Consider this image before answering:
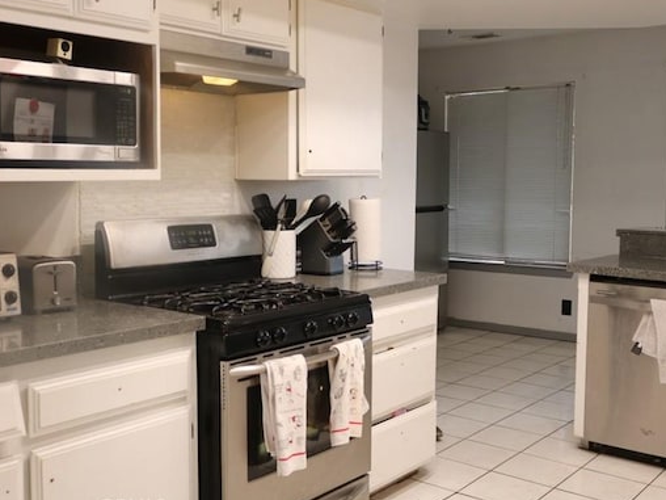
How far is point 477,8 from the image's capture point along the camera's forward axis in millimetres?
3975

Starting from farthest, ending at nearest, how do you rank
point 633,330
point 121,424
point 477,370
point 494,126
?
1. point 494,126
2. point 477,370
3. point 633,330
4. point 121,424

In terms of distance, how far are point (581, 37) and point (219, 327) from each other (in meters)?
4.73

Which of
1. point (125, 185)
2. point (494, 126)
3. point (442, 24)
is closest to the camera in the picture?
point (125, 185)

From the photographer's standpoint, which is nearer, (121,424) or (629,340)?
(121,424)

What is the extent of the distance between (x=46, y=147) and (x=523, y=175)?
476 centimetres

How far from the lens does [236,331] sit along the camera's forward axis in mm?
2359

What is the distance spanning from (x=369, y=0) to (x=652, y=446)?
8.31 feet

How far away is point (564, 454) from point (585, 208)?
2807 mm

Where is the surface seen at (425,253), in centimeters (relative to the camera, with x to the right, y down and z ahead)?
(77, 3, 620)

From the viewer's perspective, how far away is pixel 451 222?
6.76 meters

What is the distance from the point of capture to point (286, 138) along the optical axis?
319cm

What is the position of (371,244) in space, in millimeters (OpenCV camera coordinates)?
(184, -25, 3553)

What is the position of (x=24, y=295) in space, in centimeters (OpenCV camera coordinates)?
(-96, 14, 232)

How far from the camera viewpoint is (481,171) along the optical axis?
654cm

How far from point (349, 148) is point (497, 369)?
2540mm

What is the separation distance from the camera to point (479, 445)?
3853mm

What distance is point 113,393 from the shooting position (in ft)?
6.96

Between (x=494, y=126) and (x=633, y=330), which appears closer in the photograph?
(x=633, y=330)

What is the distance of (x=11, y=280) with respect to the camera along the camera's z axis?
218 cm

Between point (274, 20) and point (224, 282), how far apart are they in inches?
43.2

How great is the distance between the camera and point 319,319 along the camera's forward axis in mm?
2656
